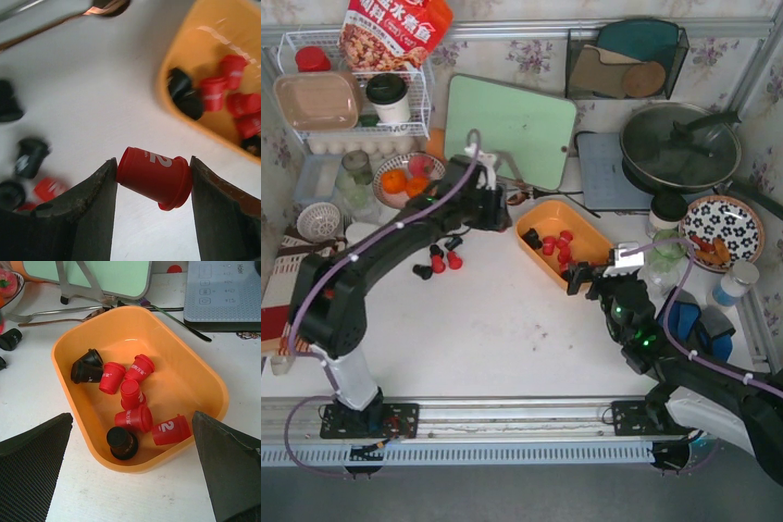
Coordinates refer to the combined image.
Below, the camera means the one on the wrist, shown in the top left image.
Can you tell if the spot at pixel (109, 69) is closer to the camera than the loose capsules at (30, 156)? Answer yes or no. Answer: No.
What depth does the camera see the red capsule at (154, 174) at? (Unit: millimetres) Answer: About 125 mm.
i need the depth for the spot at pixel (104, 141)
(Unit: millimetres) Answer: About 280 mm.
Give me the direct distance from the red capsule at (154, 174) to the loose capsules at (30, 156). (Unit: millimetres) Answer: About 166 mm.
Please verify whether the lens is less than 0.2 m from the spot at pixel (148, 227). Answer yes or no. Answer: No.
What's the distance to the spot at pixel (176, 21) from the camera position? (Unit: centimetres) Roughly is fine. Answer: About 29 cm.
